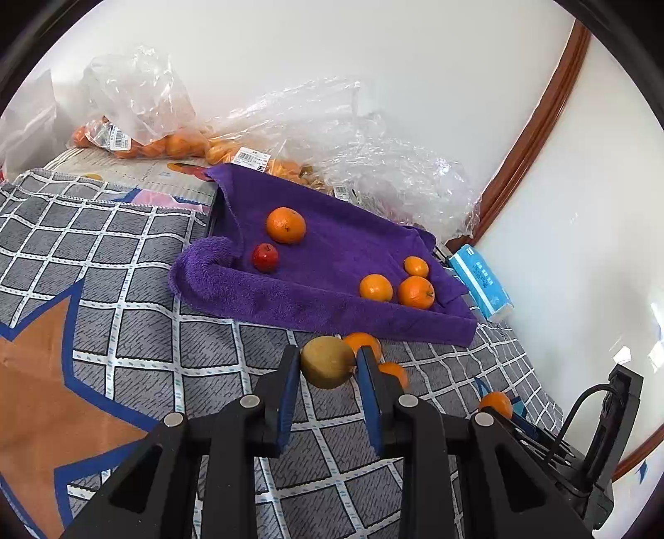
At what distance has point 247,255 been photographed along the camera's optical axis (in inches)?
8.51

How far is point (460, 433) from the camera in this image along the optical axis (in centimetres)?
6.2

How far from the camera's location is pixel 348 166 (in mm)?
379

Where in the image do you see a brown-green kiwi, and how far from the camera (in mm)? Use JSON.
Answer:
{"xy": [327, 362], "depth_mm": 109}

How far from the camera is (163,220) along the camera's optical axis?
0.629ft

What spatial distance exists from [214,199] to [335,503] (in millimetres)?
242

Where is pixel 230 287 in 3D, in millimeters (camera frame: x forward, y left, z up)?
(148, 60, 1)

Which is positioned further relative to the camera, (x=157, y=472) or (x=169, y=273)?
(x=169, y=273)

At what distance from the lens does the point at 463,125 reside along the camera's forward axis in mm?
464

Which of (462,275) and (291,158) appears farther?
(462,275)

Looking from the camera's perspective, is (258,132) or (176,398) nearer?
(176,398)

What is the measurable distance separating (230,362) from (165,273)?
0.080 m

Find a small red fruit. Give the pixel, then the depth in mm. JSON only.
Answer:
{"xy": [266, 257], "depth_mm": 204}

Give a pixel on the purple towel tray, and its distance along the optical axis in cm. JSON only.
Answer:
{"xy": [332, 309], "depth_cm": 18.6}

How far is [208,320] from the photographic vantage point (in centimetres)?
15.5

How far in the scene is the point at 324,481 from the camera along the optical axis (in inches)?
4.36

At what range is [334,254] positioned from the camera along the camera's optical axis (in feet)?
0.967

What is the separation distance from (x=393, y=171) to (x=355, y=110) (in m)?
0.122

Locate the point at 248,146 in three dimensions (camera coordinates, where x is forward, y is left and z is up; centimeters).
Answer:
(33.6, 12.2, 21.9)

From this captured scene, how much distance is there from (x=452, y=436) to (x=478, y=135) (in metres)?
0.710
